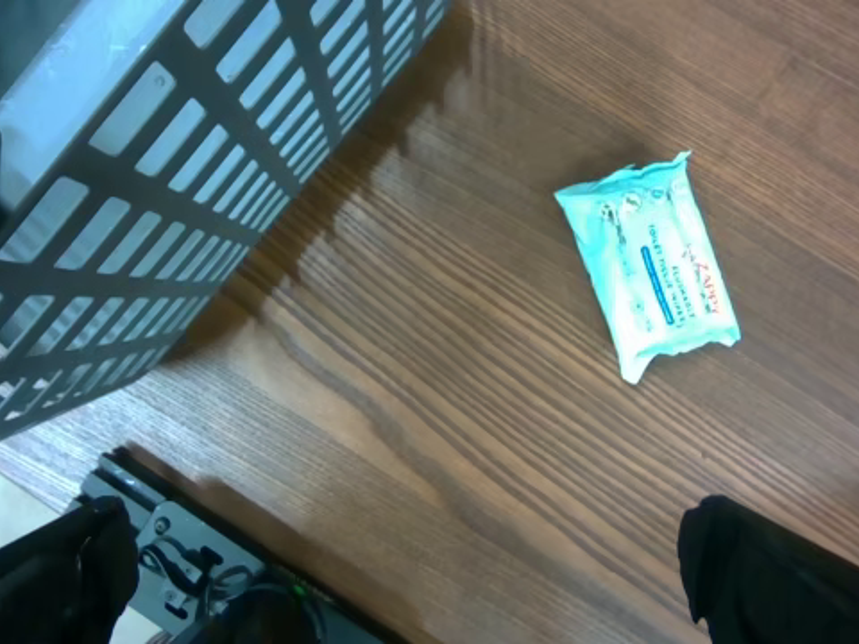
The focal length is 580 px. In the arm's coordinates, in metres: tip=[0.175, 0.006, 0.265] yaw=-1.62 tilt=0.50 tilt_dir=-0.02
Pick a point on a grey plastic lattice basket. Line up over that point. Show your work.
Grey plastic lattice basket: pixel (47, 265)
Where the gripper would land: (422, 393)
Error right in the image ≈ -0.102 m
Error up in the image ≈ 0.051 m
Image right, in the arm's axes = (cos(yaw), sin(yaw)) = (cos(-1.62), sin(-1.62)) = (-0.049, -0.999)
Image up, in the arm's axes = (-sin(yaw), cos(yaw)) = (0.999, -0.049)
Move = error right × image right + error up × image up = -0.102 × (-0.049, -0.999) + 0.051 × (0.999, -0.049) = (0.056, 0.099) m
Target = tip + move = (0.175, 0.006) + (0.056, 0.099) = (0.231, 0.105) m
Distance to move = √(0.056² + 0.099²) = 0.114 m
Lined up before moving (within 0.02 m)? 0.114 ≥ 0.02, so no
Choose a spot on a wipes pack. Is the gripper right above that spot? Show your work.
Wipes pack: pixel (632, 213)
Where the gripper would land: (422, 393)
Error right in the image ≈ 0.125 m
Error up in the image ≈ 0.110 m
Image right, in the arm's axes = (cos(yaw), sin(yaw)) = (cos(-1.62), sin(-1.62)) = (-0.049, -0.999)
Image up, in the arm's axes = (-sin(yaw), cos(yaw)) = (0.999, -0.049)
Move = error right × image right + error up × image up = 0.125 × (-0.049, -0.999) + 0.110 × (0.999, -0.049) = (0.104, -0.130) m
Target = tip + move = (0.175, 0.006) + (0.104, -0.130) = (0.279, -0.124) m
Distance to move = √(0.104² + (-0.130)²) = 0.166 m
Lined up (within 0.02 m)? 0.166 ≥ 0.02, so no
